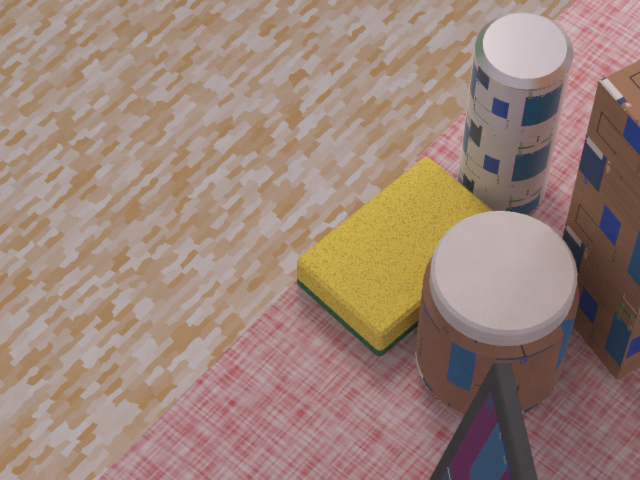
For this image, determine the depth of the jar at (496, 308).
A: 0.5 m B: 0.9 m
Answer:
B: 0.9 m
For this image, determine the depth of the sponge at (386, 255).
A: 0.3 m B: 1.8 m C: 1.0 m D: 0.6 m
Answer:
C: 1.0 m
For this image, determine the depth of the point at (221, 317).
A: 2.0 m B: 0.7 m C: 1.4 m D: 1.0 m
Answer:
A: 2.0 m
For this image, determine the depth of the point at (350, 155).
A: 0.2 m B: 0.5 m C: 1.1 m D: 2.2 m
Answer:
D: 2.2 m
For this image, determine the depth of the point at (262, 23).
A: 4.9 m B: 2.3 m
Answer:
B: 2.3 m
For this image, determine the depth of the can at (514, 110).
A: 0.9 m B: 1.3 m C: 0.7 m
Answer:
A: 0.9 m
